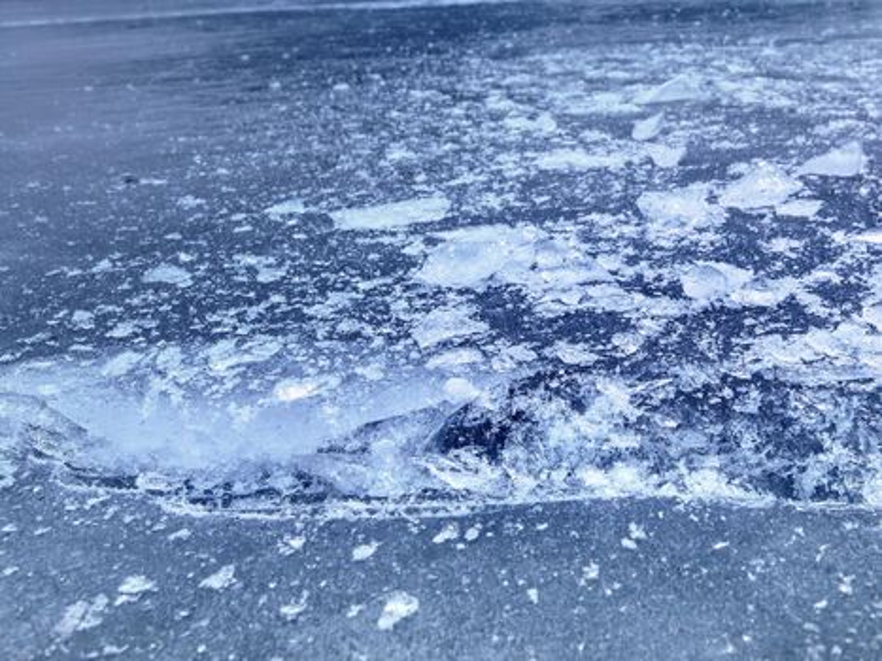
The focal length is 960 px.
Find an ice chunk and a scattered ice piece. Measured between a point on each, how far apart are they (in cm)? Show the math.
Ice chunk: at (480, 255), depth ≈ 149.2 cm
Scattered ice piece: at (393, 214), depth ≈ 163.5 cm
Gap in the image plane ≈ 16.4 cm
Depth gap = 163.5 - 149.2 = 14.3 cm
Total distance = sqrt(gap in the image plane^2 + depth gap^2) = sqrt(16.4^2 + 14.3^2) = 21.8 cm
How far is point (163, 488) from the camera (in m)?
1.174
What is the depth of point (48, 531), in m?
1.131
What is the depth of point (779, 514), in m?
1.103
